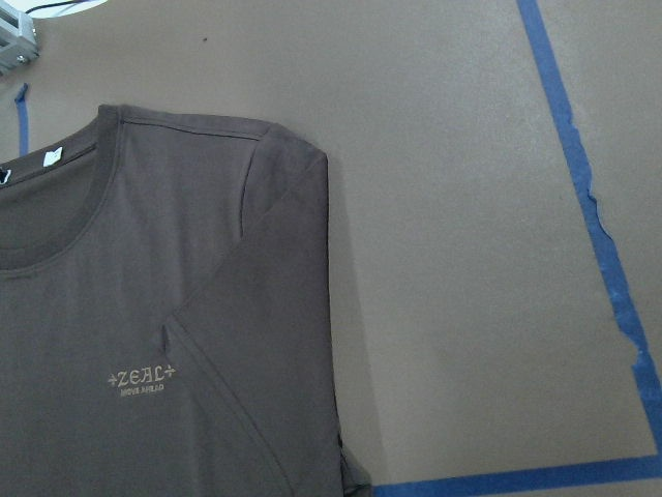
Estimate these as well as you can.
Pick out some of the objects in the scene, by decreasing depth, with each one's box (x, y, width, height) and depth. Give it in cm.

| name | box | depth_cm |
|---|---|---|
| blue tape | [14, 84, 15, 71] | 41.5 |
| dark gray t-shirt | [0, 106, 343, 391] | 32.6 |
| blue tape | [518, 0, 144, 454] | 24.3 |

